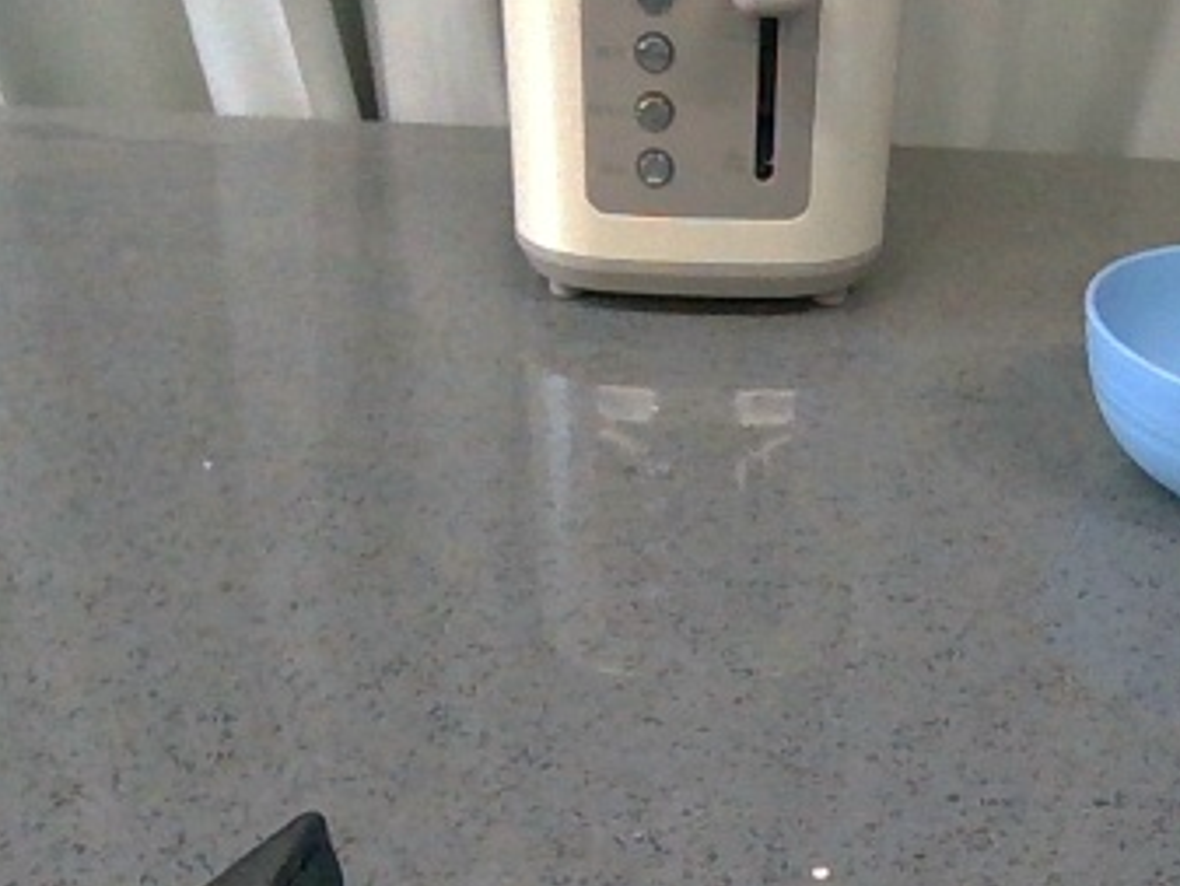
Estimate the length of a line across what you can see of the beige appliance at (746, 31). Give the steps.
Physical size ~ 14.2 cm
Endpoints: (504, 25), (896, 35)
Size in pixels = sqrt((896 - 504)**2 + (35 - 25)**2) = 392 px
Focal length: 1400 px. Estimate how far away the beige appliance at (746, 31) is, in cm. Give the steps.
Depth = focal length * physical size / size in pixels = 1400 * 14.2 / 392 = 50.7 cm
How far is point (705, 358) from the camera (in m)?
0.531
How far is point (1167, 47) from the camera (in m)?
0.754
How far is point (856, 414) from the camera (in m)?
0.495
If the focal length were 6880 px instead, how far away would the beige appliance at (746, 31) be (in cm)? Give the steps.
Depth = focal length * physical size / size in pixels = 6880 * 14.2 / 392 = 249.2 cm
